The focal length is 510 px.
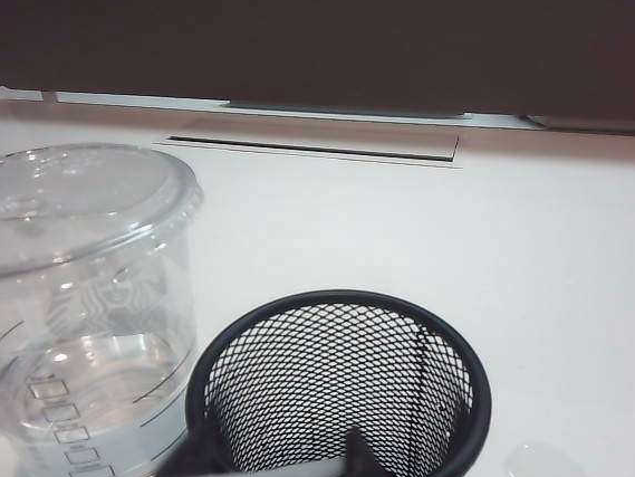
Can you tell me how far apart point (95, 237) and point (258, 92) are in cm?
65.9

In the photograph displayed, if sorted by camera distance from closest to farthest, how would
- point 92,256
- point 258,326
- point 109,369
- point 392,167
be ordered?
point 92,256 → point 109,369 → point 258,326 → point 392,167

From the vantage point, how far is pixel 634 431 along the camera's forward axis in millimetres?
248

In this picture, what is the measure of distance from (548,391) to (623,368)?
51mm

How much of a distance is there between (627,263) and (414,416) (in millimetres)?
281

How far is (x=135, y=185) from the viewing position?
156mm

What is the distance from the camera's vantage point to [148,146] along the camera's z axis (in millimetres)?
660

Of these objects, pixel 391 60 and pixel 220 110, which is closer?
pixel 391 60

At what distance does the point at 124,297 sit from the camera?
153mm

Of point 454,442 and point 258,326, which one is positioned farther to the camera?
point 258,326

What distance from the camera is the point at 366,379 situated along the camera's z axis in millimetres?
201

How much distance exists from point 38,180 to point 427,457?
0.539 feet

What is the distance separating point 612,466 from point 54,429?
0.771 ft

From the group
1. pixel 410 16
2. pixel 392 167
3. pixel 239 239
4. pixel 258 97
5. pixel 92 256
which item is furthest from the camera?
pixel 258 97

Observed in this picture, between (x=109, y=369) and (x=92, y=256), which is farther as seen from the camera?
(x=109, y=369)

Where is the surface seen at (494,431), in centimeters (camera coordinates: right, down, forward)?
(8.9, 9.6, 25.1)

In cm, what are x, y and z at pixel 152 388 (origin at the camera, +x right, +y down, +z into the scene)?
(-5.6, 5.1, 17.3)

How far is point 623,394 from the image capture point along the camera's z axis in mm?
269

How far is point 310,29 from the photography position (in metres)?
0.686

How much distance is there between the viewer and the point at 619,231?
0.425 meters

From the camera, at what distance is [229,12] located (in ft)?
2.315

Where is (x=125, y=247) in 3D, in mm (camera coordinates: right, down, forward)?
(-52, 2, 139)

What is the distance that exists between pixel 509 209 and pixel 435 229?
8.3 cm
